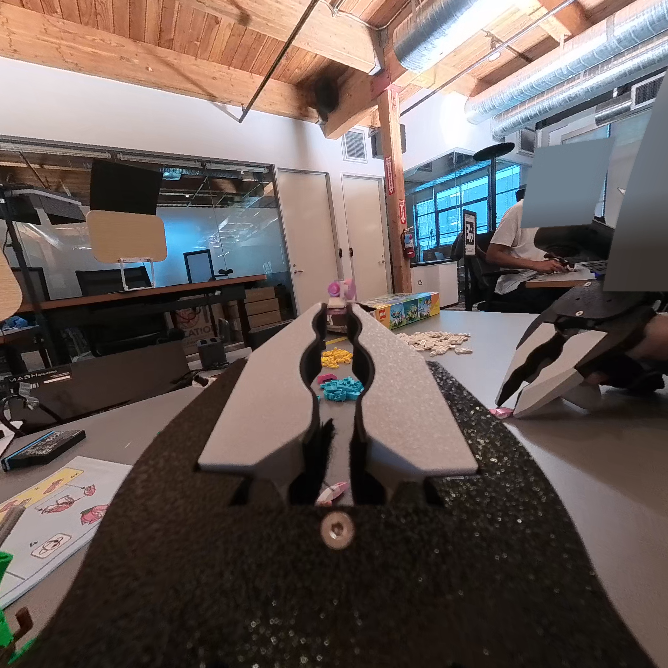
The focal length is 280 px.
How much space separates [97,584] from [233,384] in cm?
4.7

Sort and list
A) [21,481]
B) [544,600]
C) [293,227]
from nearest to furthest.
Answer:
[544,600], [21,481], [293,227]

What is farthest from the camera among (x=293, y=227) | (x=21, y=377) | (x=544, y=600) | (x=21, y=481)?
(x=293, y=227)

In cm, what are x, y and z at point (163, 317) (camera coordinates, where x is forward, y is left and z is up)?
(233.6, 140.8, 13.6)

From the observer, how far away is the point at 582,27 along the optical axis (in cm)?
338.9

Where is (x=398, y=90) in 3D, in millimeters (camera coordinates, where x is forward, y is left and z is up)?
(3457, -790, 2990)

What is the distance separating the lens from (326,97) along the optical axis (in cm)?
394.2

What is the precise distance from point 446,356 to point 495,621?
17.65 inches

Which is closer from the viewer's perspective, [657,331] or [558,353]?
[657,331]

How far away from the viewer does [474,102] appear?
417.5cm

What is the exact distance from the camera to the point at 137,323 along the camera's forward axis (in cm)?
218.0

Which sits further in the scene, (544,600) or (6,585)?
(6,585)

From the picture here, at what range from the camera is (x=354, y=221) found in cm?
497.0

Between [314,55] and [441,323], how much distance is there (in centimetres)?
440.7

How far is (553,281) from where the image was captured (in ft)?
4.825

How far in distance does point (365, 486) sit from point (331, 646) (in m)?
0.185

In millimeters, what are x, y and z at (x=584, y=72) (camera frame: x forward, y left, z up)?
(3690, -3287, 3435)

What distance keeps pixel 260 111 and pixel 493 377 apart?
4.814 meters

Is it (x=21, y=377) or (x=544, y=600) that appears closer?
(x=544, y=600)

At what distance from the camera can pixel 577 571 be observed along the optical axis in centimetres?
4.8

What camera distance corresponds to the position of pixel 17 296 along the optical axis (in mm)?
397

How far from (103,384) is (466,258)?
78.64 inches

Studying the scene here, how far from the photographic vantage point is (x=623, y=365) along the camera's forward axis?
247 millimetres
